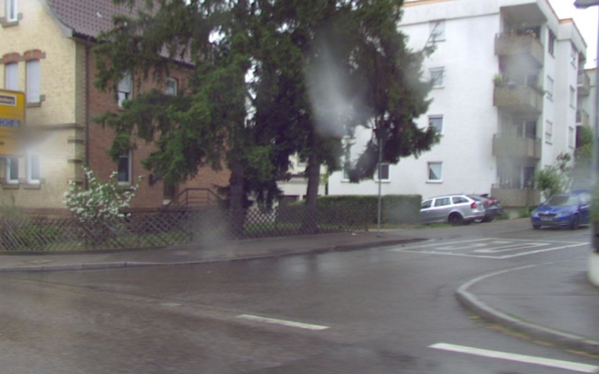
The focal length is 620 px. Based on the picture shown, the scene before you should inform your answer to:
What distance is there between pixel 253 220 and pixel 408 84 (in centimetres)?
652

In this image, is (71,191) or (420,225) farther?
(420,225)

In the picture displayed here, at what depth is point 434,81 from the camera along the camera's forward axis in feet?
68.7

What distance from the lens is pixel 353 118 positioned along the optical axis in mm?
19046

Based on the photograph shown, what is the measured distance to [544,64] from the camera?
3783cm

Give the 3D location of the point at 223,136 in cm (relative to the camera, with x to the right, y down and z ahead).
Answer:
(-210, -136, 1723)

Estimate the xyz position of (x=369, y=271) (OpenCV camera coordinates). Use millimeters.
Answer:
(1477, 1735, 13192)

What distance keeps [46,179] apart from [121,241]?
732 cm

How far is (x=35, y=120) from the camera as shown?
23104mm

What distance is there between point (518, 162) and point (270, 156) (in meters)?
26.7

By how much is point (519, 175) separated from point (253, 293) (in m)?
34.8

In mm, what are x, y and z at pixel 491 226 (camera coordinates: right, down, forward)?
(8640, 1759, 28606)

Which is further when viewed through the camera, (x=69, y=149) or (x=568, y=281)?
(x=69, y=149)

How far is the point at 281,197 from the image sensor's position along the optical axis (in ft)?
76.0

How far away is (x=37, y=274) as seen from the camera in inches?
581

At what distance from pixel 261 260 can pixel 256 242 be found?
2.83m

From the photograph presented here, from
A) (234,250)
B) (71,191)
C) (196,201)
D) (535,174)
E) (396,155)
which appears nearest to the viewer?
(234,250)

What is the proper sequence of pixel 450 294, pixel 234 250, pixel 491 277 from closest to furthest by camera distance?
1. pixel 450 294
2. pixel 491 277
3. pixel 234 250

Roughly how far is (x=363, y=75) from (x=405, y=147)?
369 cm

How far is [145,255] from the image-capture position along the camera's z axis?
54.0ft

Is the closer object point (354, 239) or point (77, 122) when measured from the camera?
point (354, 239)

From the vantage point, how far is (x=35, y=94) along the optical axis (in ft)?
76.4

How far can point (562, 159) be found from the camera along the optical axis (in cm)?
3672
